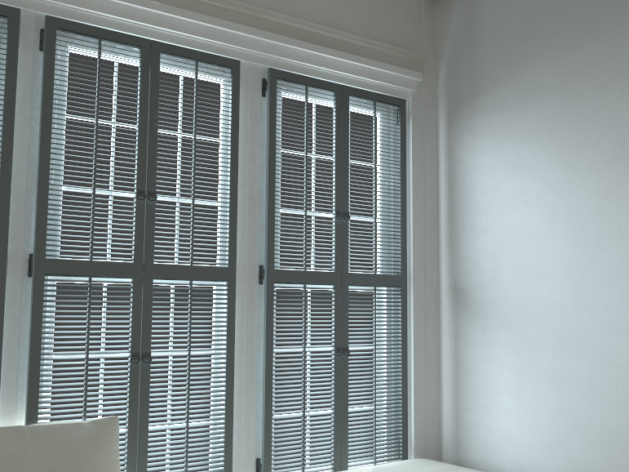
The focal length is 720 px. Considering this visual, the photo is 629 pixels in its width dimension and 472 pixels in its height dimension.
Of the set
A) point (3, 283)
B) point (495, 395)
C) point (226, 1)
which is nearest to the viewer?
point (3, 283)

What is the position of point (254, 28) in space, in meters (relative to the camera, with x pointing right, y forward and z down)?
(-0.28, 3.45, -0.99)

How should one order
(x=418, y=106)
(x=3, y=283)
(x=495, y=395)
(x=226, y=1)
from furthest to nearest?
(x=418, y=106) > (x=495, y=395) > (x=226, y=1) > (x=3, y=283)

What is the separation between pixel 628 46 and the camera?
3097mm

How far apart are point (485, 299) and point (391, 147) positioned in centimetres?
96

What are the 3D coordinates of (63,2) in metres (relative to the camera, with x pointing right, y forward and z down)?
(-1.01, 2.96, -0.94)

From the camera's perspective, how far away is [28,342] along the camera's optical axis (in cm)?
277

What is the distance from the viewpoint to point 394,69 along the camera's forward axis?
3.90 meters

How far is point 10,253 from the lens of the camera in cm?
280

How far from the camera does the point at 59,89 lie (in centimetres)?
292

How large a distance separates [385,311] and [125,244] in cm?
147

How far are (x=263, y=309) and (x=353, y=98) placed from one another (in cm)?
124

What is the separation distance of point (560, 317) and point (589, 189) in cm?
60

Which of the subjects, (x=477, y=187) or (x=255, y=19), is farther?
(x=477, y=187)

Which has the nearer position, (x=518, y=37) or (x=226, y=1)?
(x=226, y=1)

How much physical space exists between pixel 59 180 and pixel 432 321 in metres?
2.08

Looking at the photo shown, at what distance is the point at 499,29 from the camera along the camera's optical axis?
3.73 metres

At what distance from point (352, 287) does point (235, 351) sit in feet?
2.51

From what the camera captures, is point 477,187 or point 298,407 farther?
point 477,187

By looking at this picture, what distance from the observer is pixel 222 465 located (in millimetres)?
3161

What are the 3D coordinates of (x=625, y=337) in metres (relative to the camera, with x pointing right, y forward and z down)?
(1.32, 3.02, 0.43)

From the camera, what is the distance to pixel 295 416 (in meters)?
3.38

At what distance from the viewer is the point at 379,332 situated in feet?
12.2
